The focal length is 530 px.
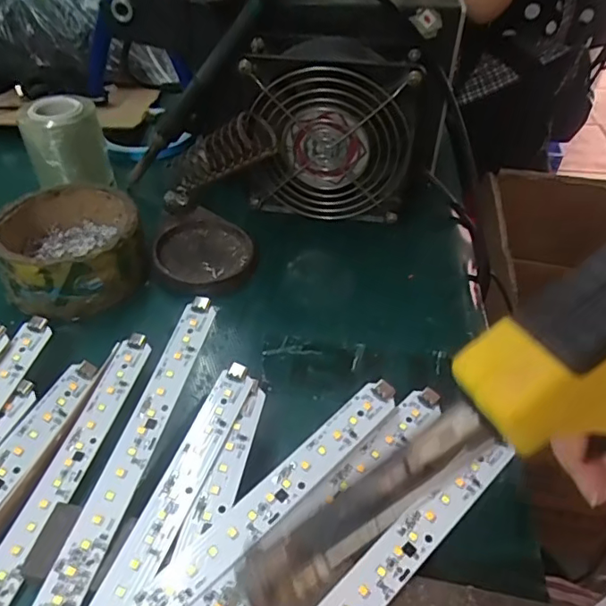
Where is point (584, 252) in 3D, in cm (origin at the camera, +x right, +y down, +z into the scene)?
(44.7, -8.0, 83.4)

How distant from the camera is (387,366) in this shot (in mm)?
304

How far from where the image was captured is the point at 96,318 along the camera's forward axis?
328 mm

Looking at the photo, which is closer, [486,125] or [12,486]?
[12,486]

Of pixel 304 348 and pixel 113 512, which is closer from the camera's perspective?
pixel 113 512

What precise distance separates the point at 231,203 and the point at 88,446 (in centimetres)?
20.7

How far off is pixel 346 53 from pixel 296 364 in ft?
0.630

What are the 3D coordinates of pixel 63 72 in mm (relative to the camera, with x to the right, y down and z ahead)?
(-237, -228, 521)

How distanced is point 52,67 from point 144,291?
316 mm

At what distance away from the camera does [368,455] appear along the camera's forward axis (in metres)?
0.241

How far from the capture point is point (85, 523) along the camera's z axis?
0.215 m

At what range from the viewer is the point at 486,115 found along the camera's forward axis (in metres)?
0.771

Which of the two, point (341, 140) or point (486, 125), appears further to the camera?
point (486, 125)

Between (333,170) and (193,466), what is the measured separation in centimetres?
22.3

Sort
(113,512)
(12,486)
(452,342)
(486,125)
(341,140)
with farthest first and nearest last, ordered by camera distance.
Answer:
1. (486,125)
2. (341,140)
3. (452,342)
4. (12,486)
5. (113,512)

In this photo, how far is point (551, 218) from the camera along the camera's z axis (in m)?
0.786

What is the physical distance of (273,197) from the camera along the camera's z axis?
1.289 ft

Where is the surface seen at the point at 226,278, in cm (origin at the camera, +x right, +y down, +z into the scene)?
(-5.0, -1.6, 34.2)

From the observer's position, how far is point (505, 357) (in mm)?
145

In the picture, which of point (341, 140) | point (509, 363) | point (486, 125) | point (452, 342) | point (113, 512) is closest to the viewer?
point (509, 363)

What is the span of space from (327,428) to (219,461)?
5.1 centimetres

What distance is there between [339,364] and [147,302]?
0.432 feet

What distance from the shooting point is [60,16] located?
49.4cm
